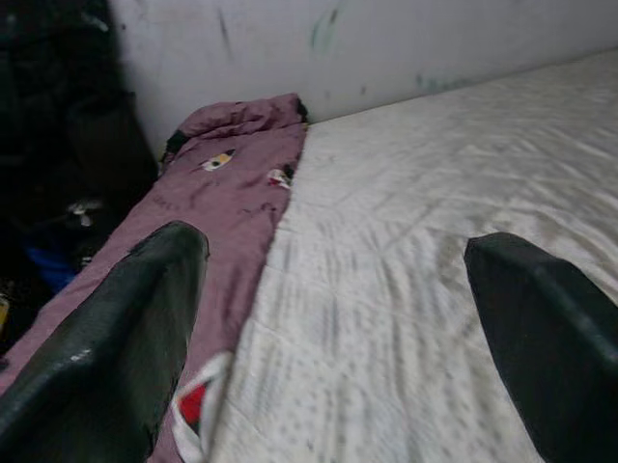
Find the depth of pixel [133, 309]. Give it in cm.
6.3 centimetres

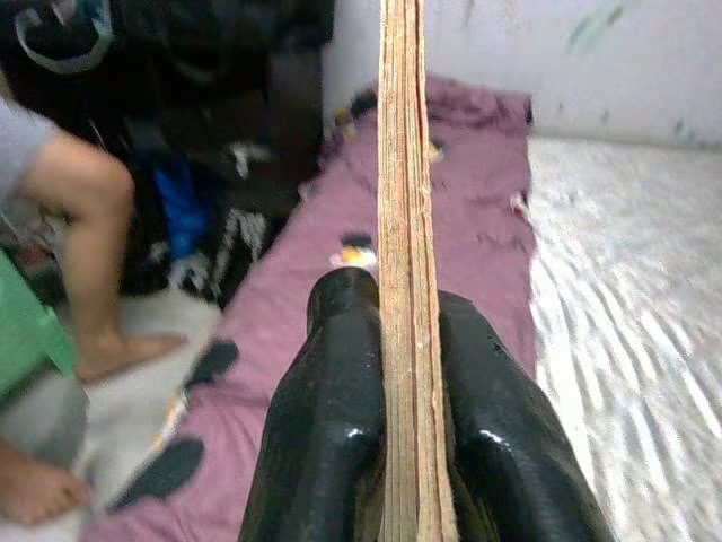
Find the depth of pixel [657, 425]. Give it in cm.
51.3 centimetres

